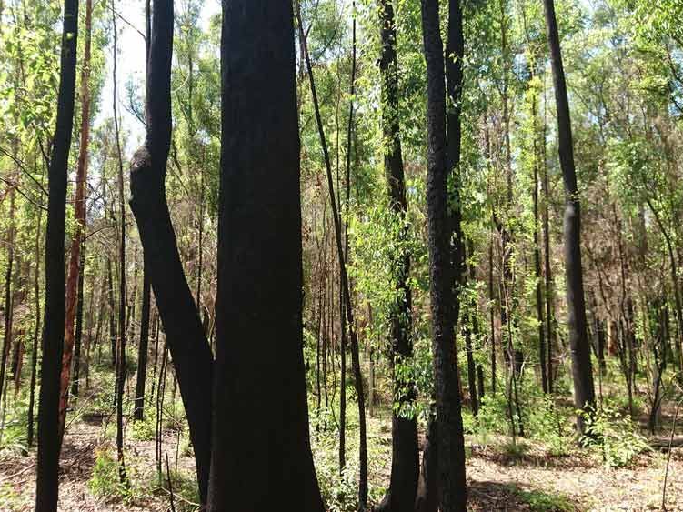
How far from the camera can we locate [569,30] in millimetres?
13955

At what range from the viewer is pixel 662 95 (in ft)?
37.0

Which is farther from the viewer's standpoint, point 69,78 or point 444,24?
point 444,24

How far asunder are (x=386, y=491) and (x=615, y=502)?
10.9 ft

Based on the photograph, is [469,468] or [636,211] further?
[636,211]

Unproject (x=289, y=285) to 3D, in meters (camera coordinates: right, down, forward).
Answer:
(-0.30, 0.16, 2.56)

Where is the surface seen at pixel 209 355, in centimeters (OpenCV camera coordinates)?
(-90, 67, 306)

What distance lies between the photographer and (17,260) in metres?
11.8

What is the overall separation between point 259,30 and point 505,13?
11469 millimetres

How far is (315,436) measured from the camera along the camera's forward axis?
951 centimetres

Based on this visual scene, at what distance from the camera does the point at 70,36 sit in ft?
12.6

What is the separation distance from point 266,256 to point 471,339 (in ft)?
20.2

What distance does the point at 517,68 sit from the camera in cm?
1375

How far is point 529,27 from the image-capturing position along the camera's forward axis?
14241 mm

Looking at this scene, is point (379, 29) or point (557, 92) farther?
point (557, 92)

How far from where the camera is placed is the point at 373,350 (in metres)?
6.57

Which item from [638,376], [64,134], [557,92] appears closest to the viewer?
[64,134]

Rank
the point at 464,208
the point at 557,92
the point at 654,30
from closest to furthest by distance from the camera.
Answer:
the point at 464,208
the point at 654,30
the point at 557,92

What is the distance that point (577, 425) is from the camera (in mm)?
10624

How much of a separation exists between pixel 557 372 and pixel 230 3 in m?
20.8

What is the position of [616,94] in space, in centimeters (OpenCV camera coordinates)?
(842, -501, 1504)

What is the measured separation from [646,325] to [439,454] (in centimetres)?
1391

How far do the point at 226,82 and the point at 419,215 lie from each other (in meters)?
4.17
